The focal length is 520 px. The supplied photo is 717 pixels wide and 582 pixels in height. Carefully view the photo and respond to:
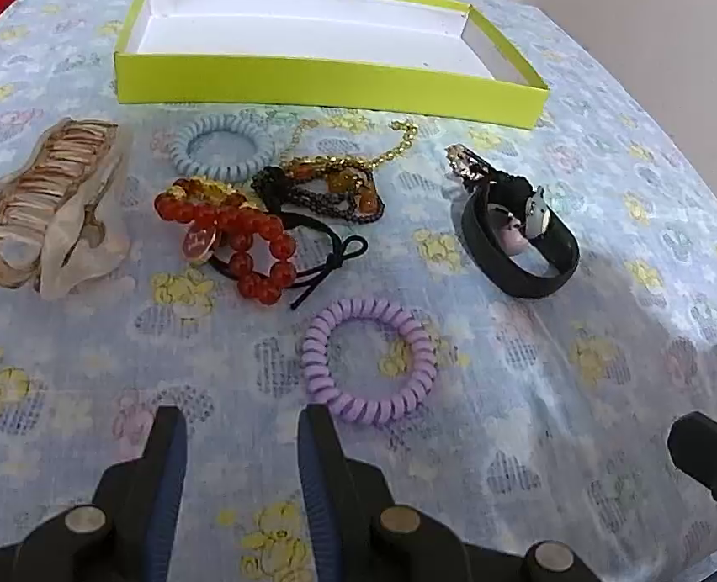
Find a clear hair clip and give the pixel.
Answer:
(54, 206)

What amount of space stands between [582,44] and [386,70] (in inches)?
53.27

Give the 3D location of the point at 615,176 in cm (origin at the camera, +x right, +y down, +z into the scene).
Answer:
(18.9, -7.9, 33.5)

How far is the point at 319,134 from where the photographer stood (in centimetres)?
28.2

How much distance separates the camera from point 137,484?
0.264ft

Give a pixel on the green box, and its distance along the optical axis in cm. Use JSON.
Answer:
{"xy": [323, 80], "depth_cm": 28.6}

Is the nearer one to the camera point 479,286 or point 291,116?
point 479,286

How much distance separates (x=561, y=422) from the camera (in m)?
0.197

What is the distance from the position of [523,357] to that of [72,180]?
192 millimetres

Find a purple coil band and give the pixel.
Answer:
(369, 374)

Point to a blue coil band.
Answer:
(222, 147)

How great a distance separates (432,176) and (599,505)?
0.609 ft

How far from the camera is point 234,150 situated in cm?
26.0

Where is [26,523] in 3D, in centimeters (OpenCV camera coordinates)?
(-9.9, 7.5, 12.5)

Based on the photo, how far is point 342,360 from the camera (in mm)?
193

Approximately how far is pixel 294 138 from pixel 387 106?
7.1cm

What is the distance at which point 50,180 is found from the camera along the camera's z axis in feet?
0.521

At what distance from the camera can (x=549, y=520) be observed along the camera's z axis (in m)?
0.169

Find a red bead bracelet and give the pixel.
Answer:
(247, 235)

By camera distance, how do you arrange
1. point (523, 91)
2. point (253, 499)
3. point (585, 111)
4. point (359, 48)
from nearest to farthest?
1. point (253, 499)
2. point (523, 91)
3. point (359, 48)
4. point (585, 111)

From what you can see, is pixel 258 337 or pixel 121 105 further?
pixel 121 105

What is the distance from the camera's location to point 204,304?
19.5cm
